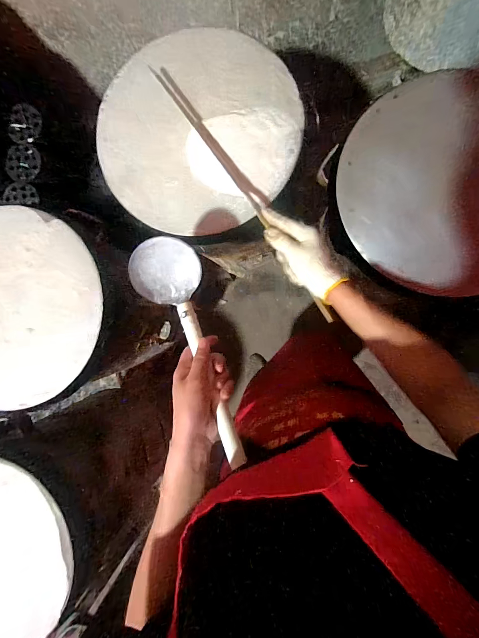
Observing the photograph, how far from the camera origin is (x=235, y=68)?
0.529m

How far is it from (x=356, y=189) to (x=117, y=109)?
1.504ft

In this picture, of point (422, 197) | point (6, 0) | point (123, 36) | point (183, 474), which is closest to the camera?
point (183, 474)

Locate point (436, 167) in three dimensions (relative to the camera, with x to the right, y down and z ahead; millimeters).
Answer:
(330, -254, 491)

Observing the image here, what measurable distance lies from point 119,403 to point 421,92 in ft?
3.533

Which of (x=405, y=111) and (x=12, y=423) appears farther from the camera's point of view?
(x=12, y=423)

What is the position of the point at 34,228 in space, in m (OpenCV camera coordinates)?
(-0.382, -0.171, 0.590)

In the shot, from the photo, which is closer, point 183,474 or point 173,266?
point 183,474

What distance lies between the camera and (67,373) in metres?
0.581

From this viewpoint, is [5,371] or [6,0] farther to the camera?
[6,0]

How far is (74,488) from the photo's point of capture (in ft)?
2.785

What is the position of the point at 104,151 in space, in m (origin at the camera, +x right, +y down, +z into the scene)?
(-0.247, -0.310, 0.571)

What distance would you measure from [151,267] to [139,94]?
0.348 metres

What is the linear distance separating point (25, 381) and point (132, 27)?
1.008 metres

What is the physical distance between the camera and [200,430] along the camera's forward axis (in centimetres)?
35.7

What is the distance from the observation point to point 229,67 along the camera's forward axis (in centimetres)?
53.1

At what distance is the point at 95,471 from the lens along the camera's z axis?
890mm

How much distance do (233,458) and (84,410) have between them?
739 mm

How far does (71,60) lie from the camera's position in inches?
37.13

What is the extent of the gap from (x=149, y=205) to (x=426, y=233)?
47.9 centimetres

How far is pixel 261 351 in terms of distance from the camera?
1.372 m

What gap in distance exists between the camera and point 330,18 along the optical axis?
95.4 cm

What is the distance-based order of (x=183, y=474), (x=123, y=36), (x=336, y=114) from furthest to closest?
(x=336, y=114) → (x=123, y=36) → (x=183, y=474)
